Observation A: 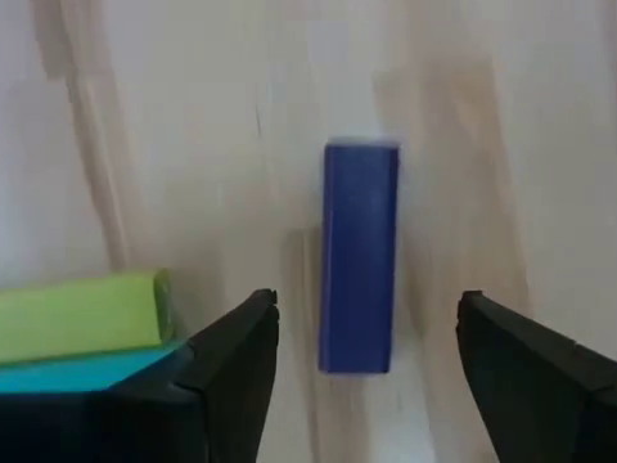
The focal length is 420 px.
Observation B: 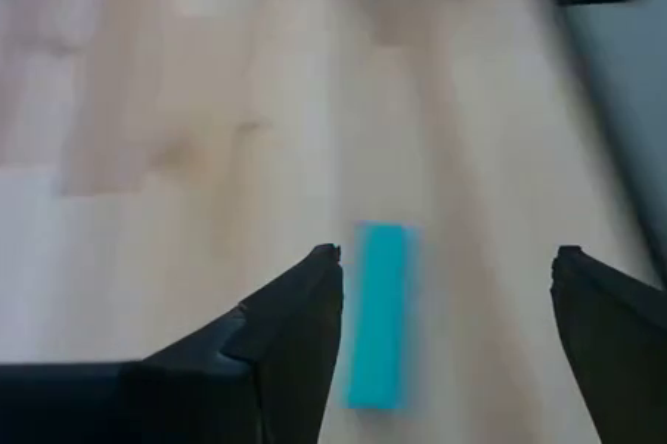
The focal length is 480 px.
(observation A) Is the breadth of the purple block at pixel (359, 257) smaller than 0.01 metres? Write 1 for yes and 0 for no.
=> 0
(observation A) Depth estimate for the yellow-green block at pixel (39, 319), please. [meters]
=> 0.131
